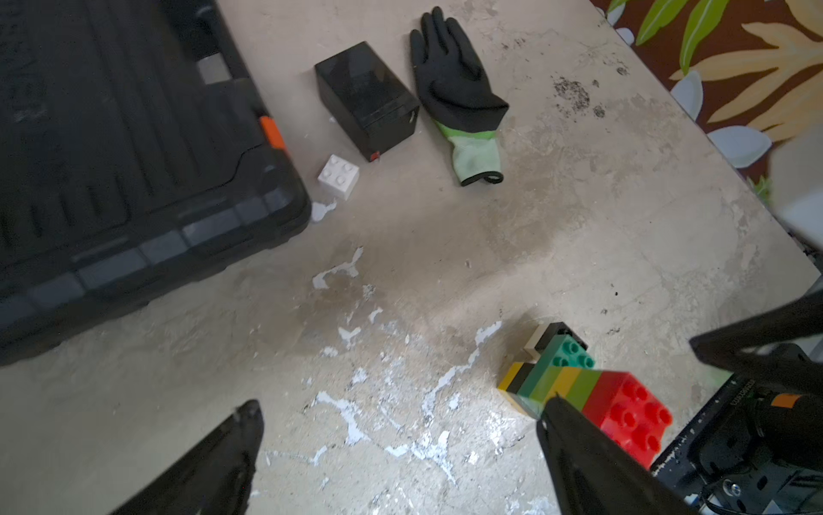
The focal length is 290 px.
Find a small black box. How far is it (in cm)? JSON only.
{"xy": [373, 106], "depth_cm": 29.8}
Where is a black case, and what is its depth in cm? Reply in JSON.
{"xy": [150, 186], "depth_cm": 21.2}
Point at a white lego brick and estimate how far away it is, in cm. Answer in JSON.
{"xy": [338, 177], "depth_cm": 29.7}
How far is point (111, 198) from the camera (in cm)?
20.5
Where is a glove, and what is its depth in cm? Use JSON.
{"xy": [467, 110], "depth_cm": 35.7}
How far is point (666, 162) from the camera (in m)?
0.402
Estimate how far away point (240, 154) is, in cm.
22.9
